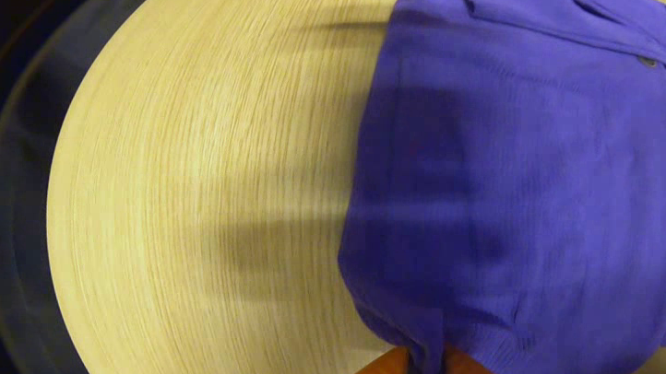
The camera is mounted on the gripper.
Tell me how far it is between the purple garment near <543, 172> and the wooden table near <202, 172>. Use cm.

20.2 cm.

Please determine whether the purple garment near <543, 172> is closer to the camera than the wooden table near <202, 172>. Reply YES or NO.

YES.

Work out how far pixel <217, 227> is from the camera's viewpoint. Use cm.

16.8 cm.

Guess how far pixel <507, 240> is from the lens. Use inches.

5.1 in.

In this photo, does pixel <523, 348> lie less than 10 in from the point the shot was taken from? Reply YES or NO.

YES.

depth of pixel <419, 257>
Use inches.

5.4 in.

